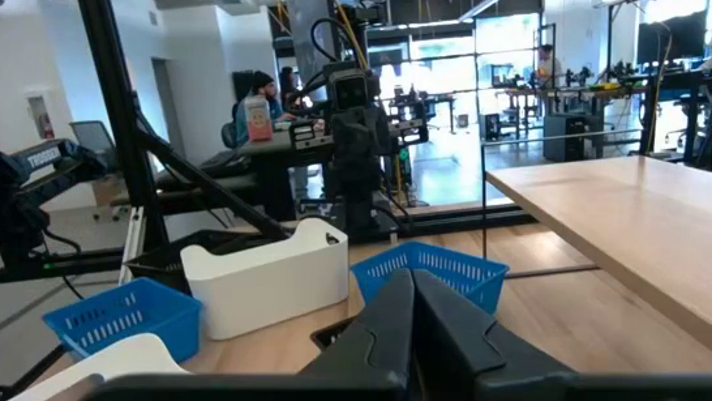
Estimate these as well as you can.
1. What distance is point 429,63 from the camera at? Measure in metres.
3.78m
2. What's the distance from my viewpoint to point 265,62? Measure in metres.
4.22m
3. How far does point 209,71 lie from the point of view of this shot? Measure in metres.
4.18m
